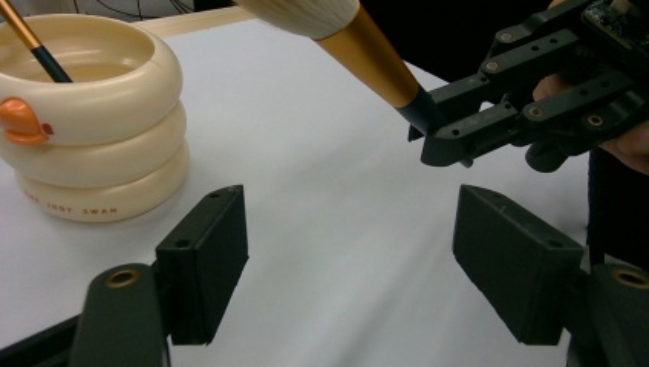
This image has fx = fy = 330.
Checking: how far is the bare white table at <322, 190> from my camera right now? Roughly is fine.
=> 28 centimeters
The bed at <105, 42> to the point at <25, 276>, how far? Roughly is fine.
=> No bed in this image
